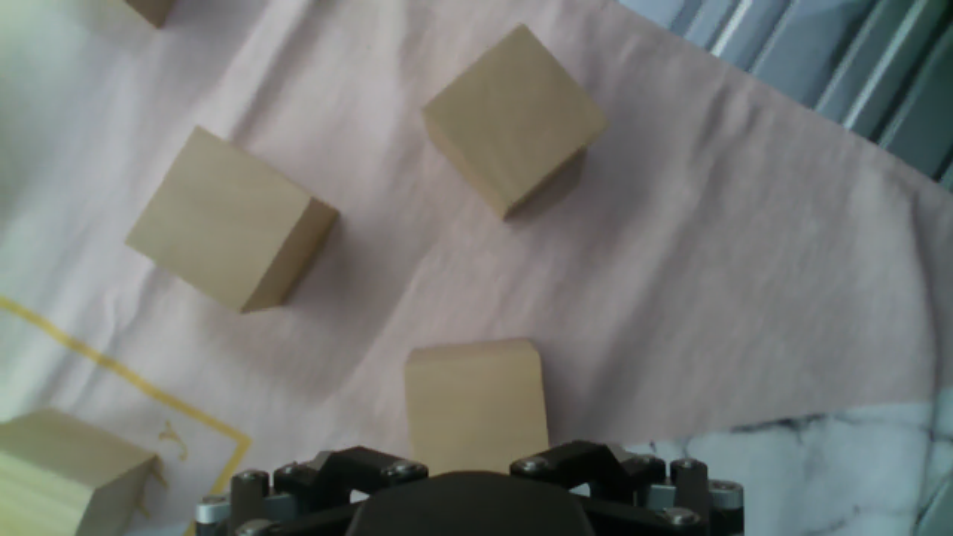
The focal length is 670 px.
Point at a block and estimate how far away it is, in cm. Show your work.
Position in the image: (233, 228)
Endpoints: (162, 183), (303, 272)
Size in the image = √((303 − 162)² + (272 − 183)²) = 167 px
Physical size ≈ 7.9 cm
Distance = focal length × physical size ÷ size in the image = 670 × 7.9 ÷ 167 = 31.7 cm
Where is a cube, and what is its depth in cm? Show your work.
Position in the image: (471, 381)
Endpoints: (408, 415), (543, 403)
Size in the image = √((543 − 408)² + (415 − 403)²) = 136 px
Physical size ≈ 5.8 cm
Distance = focal length × physical size ÷ size in the image = 670 × 5.8 ÷ 136 = 28.6 cm
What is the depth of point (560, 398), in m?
0.349
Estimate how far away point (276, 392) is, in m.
0.345
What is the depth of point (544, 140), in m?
0.291
